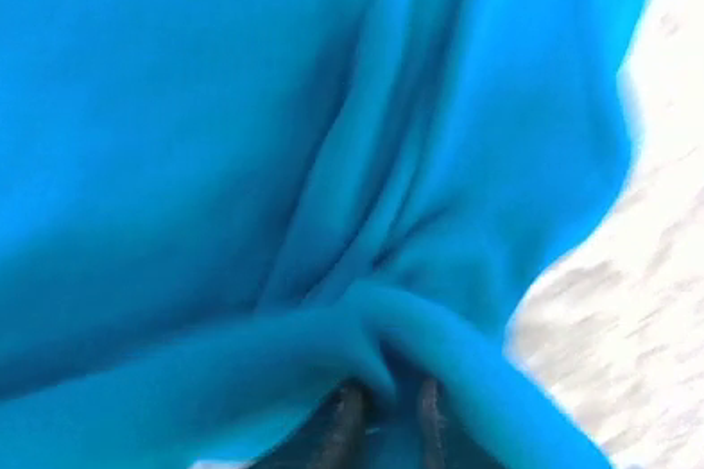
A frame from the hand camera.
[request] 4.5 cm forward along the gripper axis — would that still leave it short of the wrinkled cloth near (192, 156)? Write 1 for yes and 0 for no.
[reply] 1
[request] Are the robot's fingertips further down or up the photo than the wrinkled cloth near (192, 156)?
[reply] down
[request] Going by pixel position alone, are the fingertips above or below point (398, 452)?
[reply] above
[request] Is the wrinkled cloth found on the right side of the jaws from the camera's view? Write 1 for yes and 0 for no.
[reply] 0
